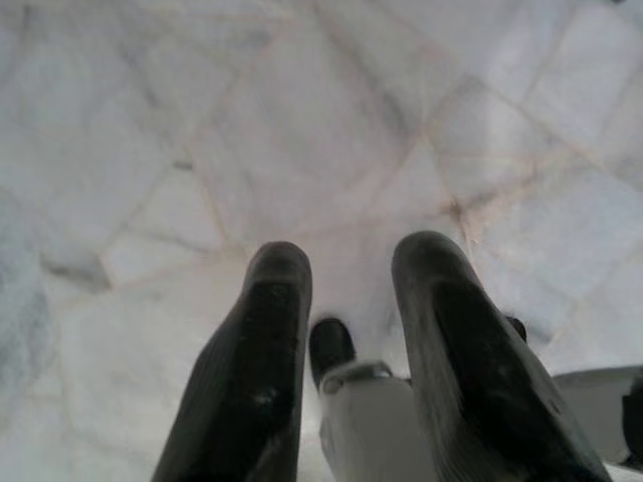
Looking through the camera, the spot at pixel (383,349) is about 65.8cm away.
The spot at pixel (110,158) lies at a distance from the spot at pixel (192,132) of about 14.4cm.
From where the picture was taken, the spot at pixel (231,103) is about 69.0cm away.
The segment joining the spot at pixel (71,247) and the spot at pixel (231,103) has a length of 35.5cm.
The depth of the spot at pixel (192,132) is 68.4cm.
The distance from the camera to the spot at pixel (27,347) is 65.5cm.
